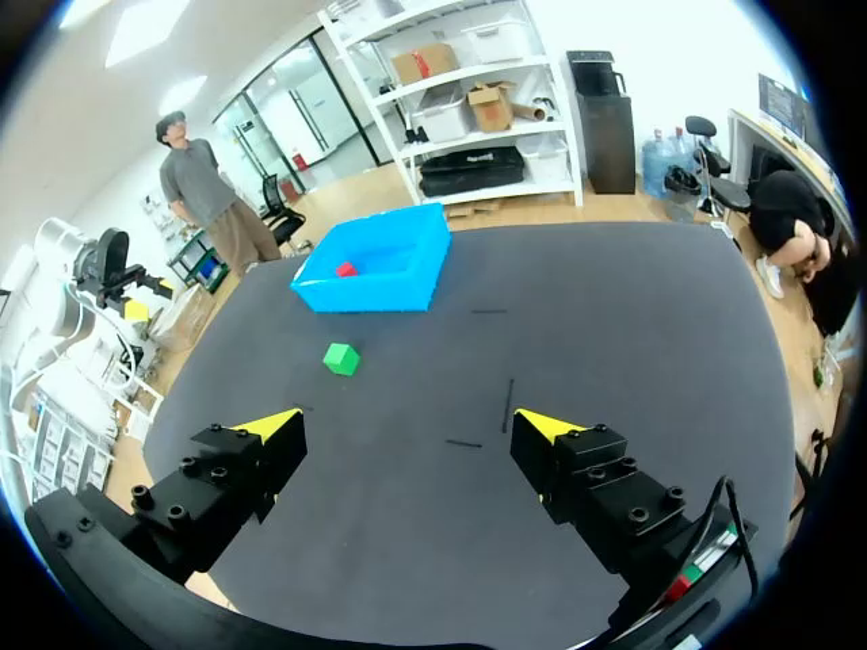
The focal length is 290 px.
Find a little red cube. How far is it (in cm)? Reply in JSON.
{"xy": [348, 268], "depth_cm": 46.7}
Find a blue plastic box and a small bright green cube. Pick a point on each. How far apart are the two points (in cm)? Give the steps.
Blue plastic box: at (367, 293), depth ≈ 38.7 cm
Small bright green cube: at (342, 358), depth ≈ 34.7 cm
Difference across the image ≈ 8.8 cm
Depth difference = 38.7 − 34.7 = 4.0 cm
Straight-line distance = √(difference across the image² + depth difference²) = √(8.8² + 4.0²) = 9.7 cm
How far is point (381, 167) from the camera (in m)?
3.320
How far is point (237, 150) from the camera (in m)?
3.065
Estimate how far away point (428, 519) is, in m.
0.213
